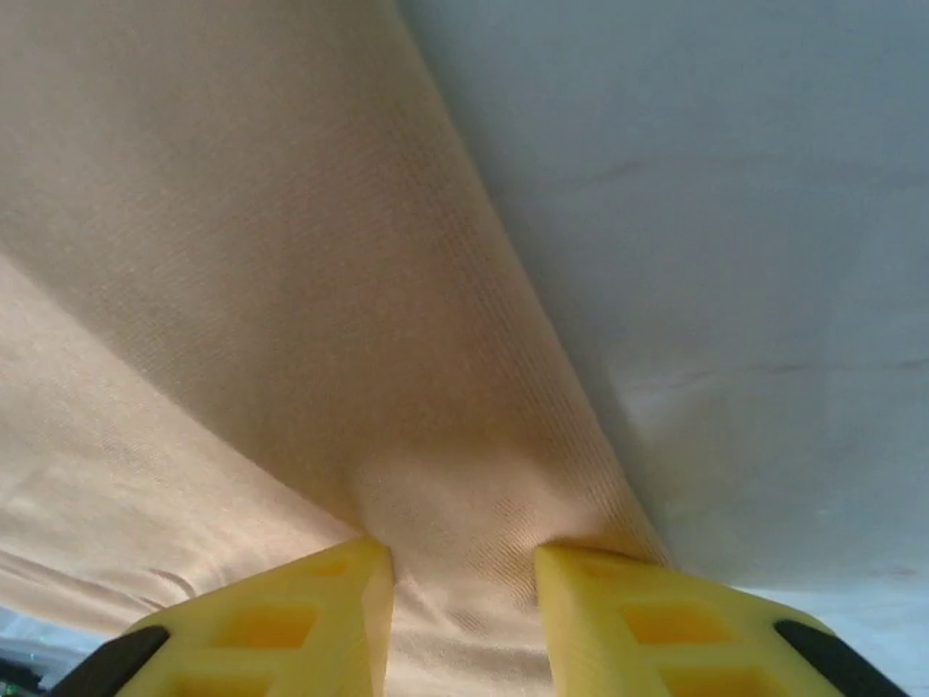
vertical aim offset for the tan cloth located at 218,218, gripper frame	5.7 centimetres up
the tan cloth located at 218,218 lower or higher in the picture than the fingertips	higher
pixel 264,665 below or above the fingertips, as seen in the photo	below
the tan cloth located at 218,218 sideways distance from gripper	2.9 centimetres to the left
